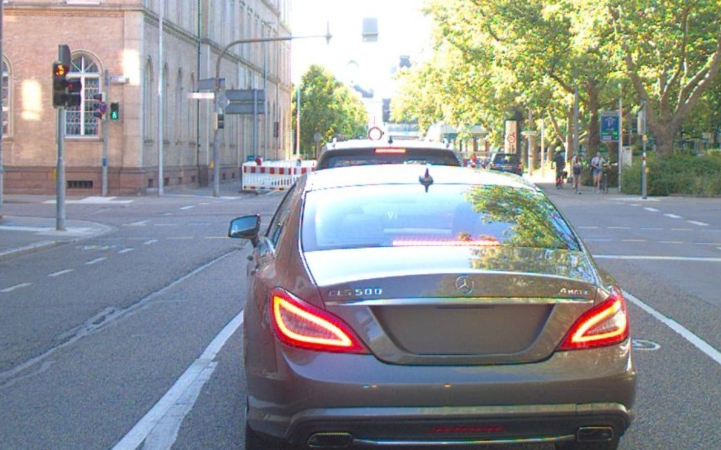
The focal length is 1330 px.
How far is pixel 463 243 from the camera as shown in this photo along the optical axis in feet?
20.3

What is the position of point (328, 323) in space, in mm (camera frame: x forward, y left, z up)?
(5780, 135, -400)

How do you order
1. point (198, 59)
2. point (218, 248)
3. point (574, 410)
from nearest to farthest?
1. point (574, 410)
2. point (218, 248)
3. point (198, 59)

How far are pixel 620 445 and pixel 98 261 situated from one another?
14416mm

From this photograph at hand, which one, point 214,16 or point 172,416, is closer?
point 172,416

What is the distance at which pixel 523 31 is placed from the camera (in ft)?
216

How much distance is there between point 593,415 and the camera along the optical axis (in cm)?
566

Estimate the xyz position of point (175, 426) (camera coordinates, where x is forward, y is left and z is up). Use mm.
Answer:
(7805, 1058, -1097)

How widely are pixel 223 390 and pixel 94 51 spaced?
121 ft

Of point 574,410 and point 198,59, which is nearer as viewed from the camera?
point 574,410

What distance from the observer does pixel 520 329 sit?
5.70 m

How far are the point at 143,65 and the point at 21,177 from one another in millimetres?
5304

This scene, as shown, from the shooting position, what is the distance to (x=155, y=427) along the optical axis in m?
7.73

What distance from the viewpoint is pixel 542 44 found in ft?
213

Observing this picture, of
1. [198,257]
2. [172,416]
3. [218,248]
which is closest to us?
[172,416]

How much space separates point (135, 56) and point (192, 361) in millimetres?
35297

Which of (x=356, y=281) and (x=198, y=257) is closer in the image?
(x=356, y=281)

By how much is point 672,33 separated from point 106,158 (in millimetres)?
20438

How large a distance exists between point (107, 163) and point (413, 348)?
3962cm

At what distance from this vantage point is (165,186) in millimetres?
45057

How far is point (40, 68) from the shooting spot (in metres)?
44.6

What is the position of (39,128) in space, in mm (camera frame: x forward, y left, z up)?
(44685, 10586, 3073)

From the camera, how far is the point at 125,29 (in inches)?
1745
